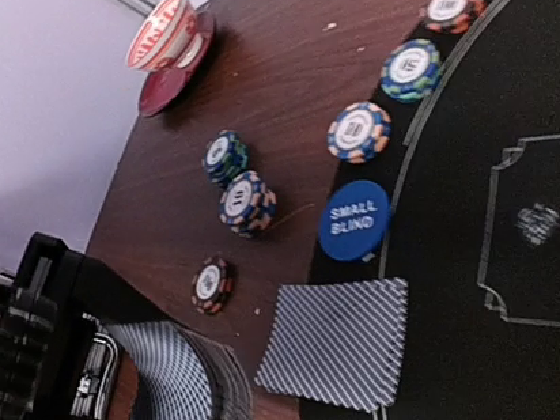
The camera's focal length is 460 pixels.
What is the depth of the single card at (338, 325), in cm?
24.1
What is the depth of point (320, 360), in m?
0.233
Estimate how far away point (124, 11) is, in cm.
70.3
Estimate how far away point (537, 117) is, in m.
0.178
